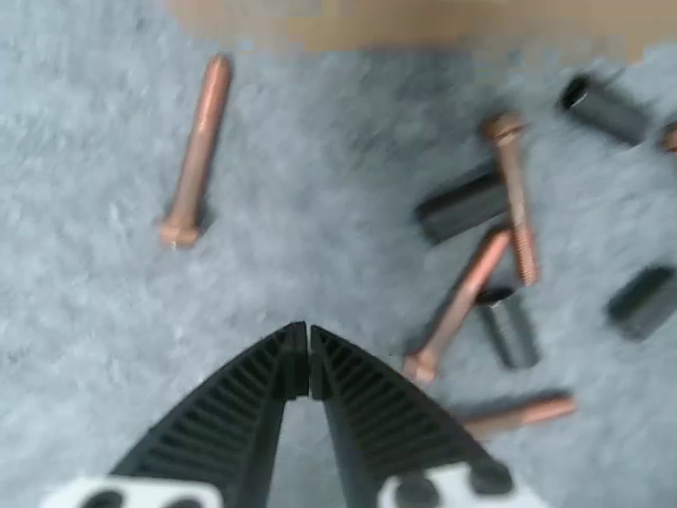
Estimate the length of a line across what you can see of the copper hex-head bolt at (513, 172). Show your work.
True size: about 7.1 cm
Endpoints: (500, 115), (538, 276)
Size in pixels = sqrt((538 - 500)^2 + (276 - 115)^2) = 165 px
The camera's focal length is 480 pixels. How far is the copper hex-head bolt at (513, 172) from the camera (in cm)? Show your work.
Distance from the camera = focal length * true size / size in pixels = 480 * 7.1 / 165 = 20.7 cm
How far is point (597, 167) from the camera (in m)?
0.21
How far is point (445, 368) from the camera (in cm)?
21.8
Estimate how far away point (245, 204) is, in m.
0.20
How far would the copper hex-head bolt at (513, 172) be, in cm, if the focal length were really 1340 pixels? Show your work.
Distance from the camera = focal length * true size / size in pixels = 1340 * 7.1 / 165 = 57.7 cm
